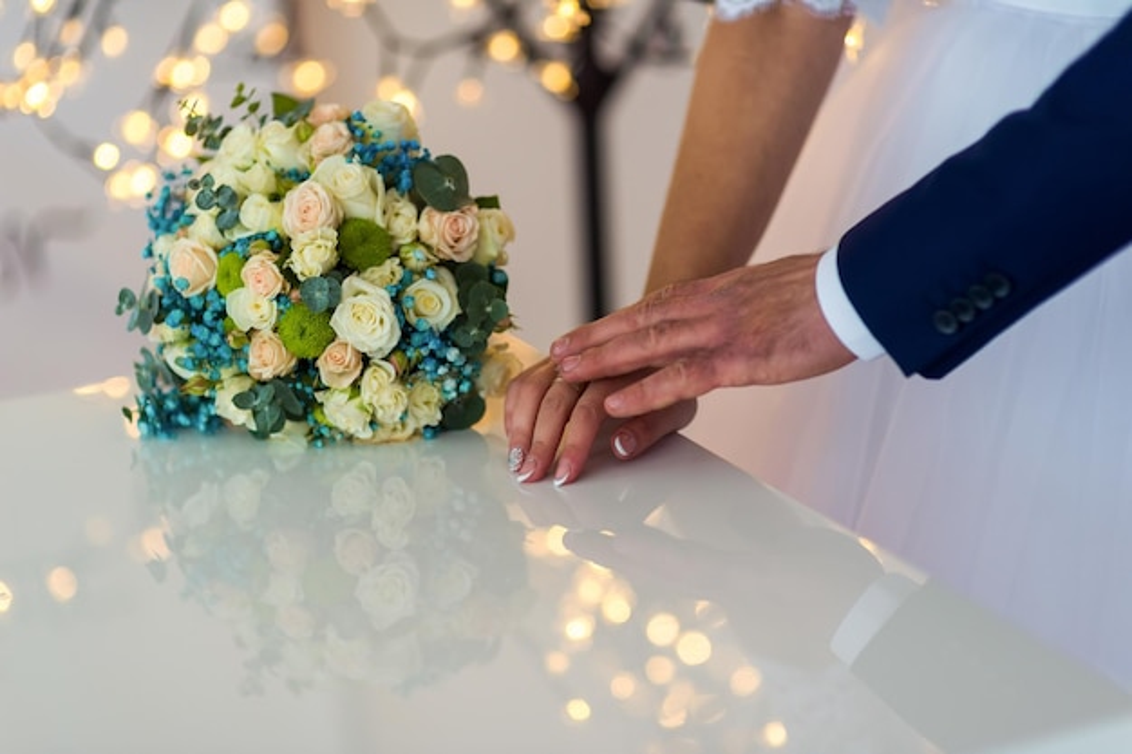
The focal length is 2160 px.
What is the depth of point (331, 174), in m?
1.422
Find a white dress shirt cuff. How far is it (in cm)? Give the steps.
Location: (843, 310)
Opposite edges: (818, 261), (867, 360)
Size in pixels = √((867 - 818)² + (360 - 261)²) = 110 px
Actual size ≈ 6.7 cm
Depth = focal length · actual size / size in pixels = 2160 · 6.7 / 110 = 131.6 cm
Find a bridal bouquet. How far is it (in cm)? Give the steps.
Location: (320, 279)
Opposite edges: (122, 293), (505, 279)
Size in pixels = √((505 - 122)² + (293 - 279)²) = 383 px
Actual size ≈ 25.5 cm
Depth = focal length · actual size / size in pixels = 2160 · 25.5 / 383 = 143.8 cm
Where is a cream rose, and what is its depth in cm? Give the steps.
Location: (366, 319)
Opposite edges: (346, 279), (386, 353)
Size in pixels = √((386 - 346)² + (353 - 279)²) = 84 px
Actual size ≈ 5.4 cm
Depth = focal length · actual size / size in pixels = 2160 · 5.4 / 84 = 138.9 cm
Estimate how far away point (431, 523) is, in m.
1.304
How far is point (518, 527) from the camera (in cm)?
129.7
